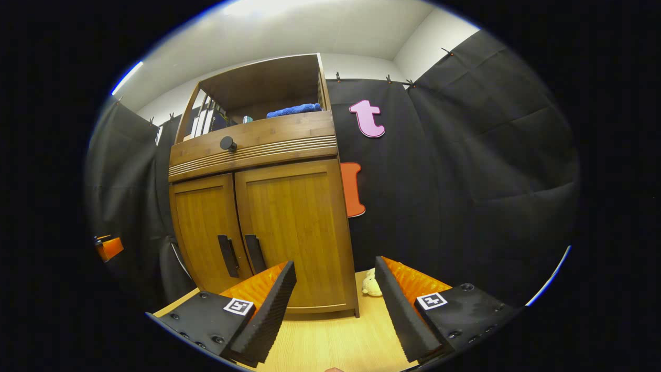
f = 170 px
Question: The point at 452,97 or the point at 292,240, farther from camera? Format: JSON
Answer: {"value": "point at 452,97"}

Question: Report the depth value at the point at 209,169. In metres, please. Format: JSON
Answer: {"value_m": 0.403}

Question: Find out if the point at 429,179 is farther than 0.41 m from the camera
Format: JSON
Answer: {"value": true}

